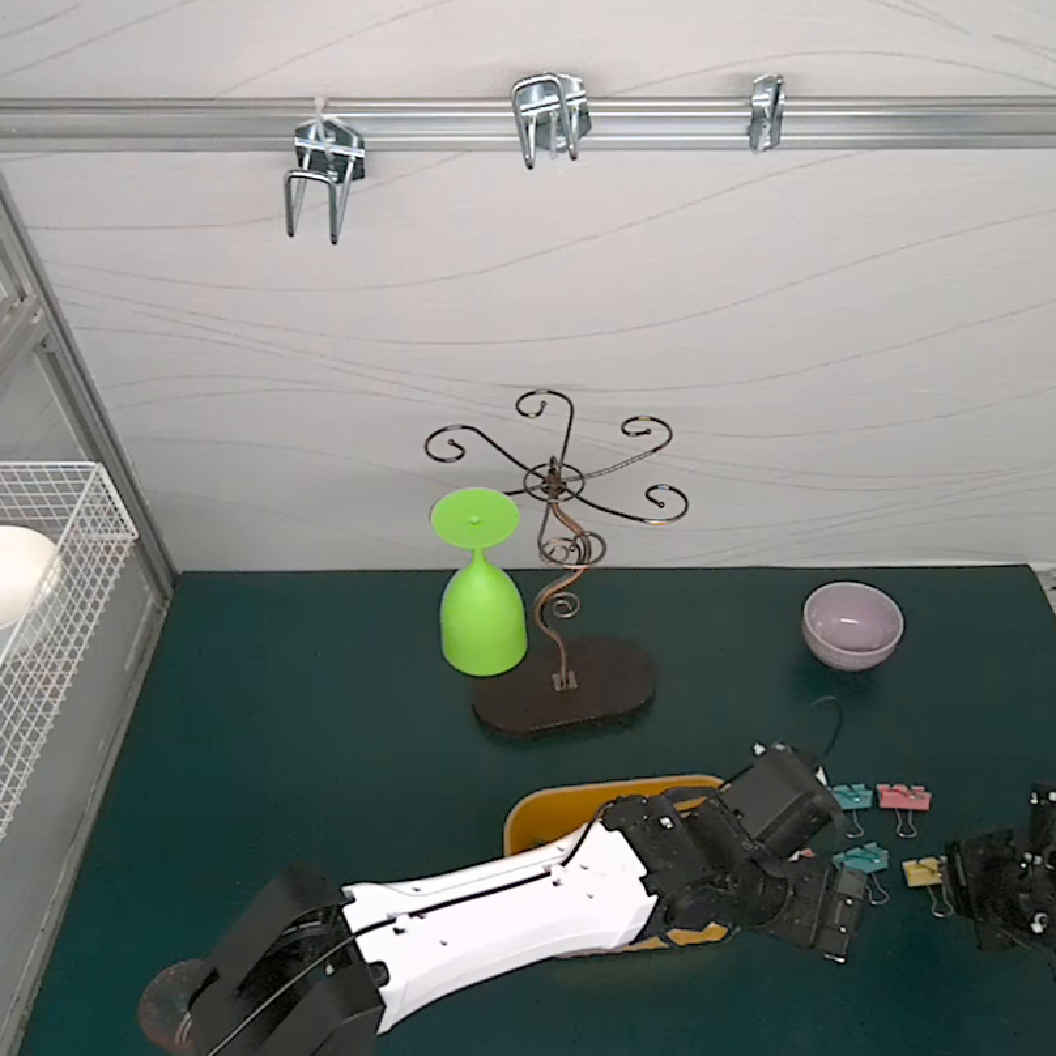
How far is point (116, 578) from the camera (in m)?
0.787
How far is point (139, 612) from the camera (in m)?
1.219
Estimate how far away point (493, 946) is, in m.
0.511
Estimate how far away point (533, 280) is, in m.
0.956
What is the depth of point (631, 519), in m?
0.834
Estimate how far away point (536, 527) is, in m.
0.827
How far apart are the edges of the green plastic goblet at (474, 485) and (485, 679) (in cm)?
19.2
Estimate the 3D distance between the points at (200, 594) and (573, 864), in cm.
86.6
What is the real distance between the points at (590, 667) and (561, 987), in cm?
37.1
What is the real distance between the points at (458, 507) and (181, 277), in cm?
40.9
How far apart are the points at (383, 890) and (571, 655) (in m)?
0.601
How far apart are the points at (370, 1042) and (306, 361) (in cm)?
80.1
